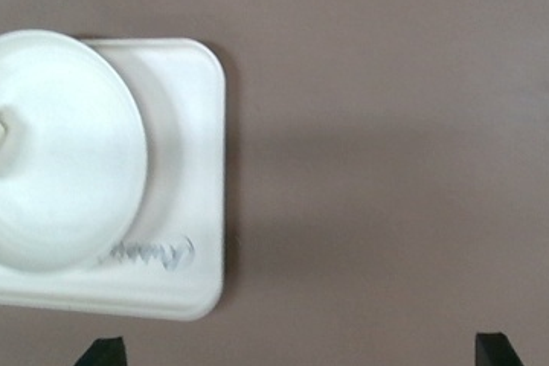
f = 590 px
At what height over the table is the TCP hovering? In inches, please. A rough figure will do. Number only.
11
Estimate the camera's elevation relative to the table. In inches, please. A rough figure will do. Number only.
17
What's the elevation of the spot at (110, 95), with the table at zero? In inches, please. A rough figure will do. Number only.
0
